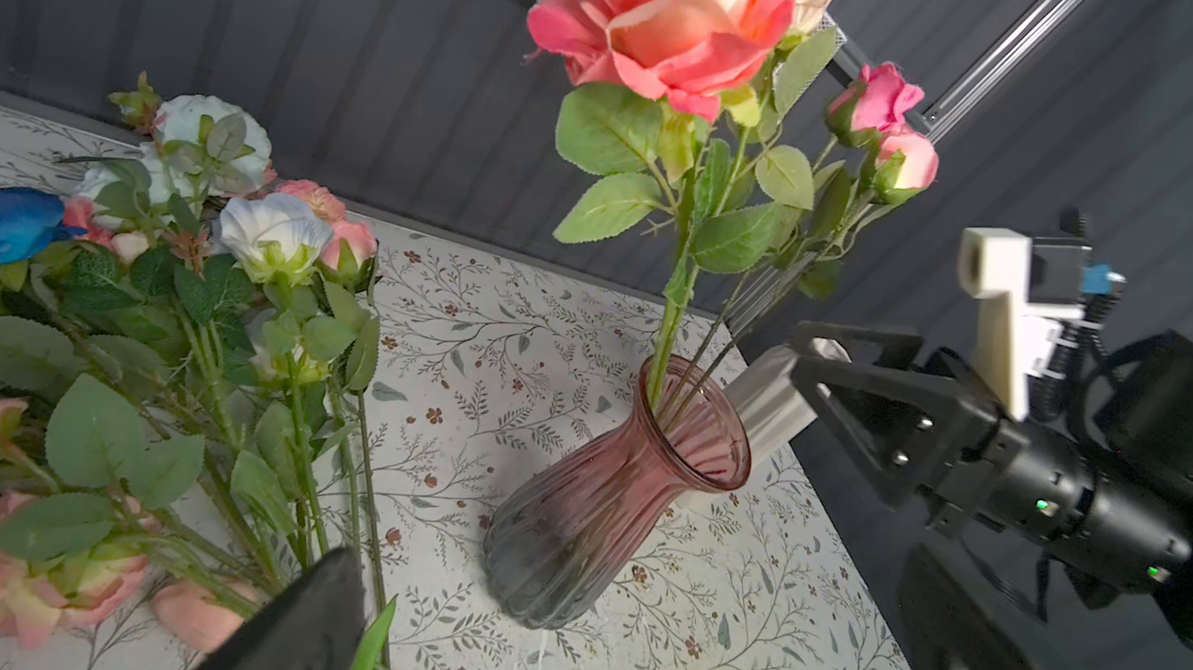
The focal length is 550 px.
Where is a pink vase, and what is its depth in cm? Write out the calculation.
Location: (573, 524)
Endpoints: (505, 610), (723, 394)
Size in the image = √((723 − 505)² + (610 − 394)²) = 307 px
True size ≈ 22.4 cm
Distance from the camera = focal length × true size / size in the image = 550 × 22.4 / 307 = 40.1 cm
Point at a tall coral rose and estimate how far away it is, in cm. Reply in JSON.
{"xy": [670, 23], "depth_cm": 15.0}
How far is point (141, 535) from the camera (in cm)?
28.3
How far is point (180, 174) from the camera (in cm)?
40.4
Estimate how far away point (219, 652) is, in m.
0.07
